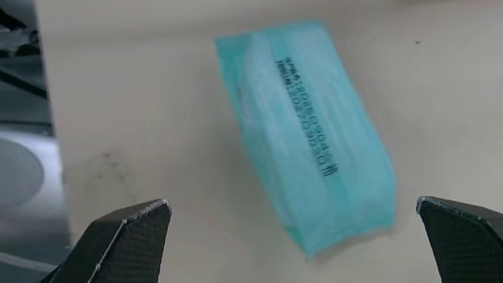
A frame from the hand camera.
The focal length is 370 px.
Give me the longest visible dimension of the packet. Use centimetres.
8.8 cm
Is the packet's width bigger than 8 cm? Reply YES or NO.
NO
